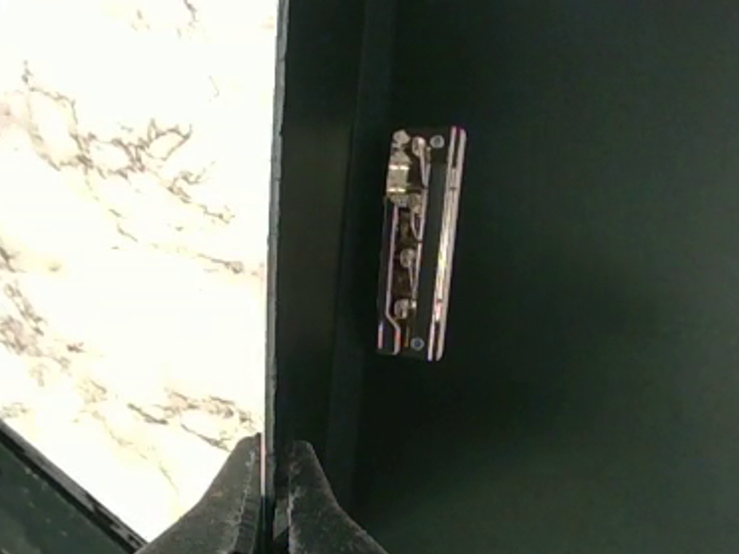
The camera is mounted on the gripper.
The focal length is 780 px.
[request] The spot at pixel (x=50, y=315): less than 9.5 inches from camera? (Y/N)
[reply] N
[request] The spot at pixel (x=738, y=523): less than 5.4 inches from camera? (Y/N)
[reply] N
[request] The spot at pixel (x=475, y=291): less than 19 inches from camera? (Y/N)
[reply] Y
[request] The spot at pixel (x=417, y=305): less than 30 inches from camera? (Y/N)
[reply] Y
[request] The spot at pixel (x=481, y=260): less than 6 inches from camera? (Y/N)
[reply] N
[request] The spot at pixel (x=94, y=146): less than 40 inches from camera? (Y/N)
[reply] Y
